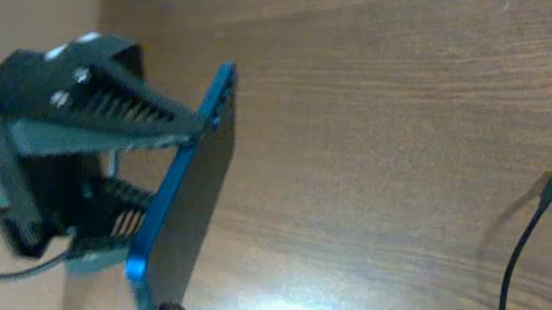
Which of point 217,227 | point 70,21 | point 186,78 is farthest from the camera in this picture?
point 70,21

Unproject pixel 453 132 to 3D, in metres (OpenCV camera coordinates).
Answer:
(0.155, -0.020, 0.376)

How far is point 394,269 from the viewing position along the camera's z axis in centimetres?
40.2

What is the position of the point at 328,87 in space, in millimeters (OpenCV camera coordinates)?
(58, -73, 480)

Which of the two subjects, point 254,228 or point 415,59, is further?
point 254,228

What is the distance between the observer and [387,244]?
409 millimetres

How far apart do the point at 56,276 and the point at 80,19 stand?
48.6 centimetres

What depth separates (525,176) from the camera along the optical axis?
331 millimetres

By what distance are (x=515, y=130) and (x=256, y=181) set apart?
0.991 ft

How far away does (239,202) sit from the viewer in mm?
562

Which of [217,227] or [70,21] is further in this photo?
[70,21]

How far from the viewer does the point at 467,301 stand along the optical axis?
0.351 meters

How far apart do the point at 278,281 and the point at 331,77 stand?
0.772 ft

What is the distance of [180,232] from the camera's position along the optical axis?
0.212 metres

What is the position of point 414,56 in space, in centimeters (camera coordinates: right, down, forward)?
(13.1, -9.3, 41.2)

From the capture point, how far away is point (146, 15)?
0.776 m

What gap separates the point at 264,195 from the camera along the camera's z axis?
0.531 meters

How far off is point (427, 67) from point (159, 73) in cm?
46.0

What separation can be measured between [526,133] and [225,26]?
420mm

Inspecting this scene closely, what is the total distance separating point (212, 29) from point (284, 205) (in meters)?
0.286

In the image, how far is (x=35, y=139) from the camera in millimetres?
202

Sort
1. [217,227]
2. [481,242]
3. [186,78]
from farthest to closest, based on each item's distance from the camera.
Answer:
[186,78], [217,227], [481,242]

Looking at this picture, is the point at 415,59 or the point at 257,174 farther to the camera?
the point at 257,174
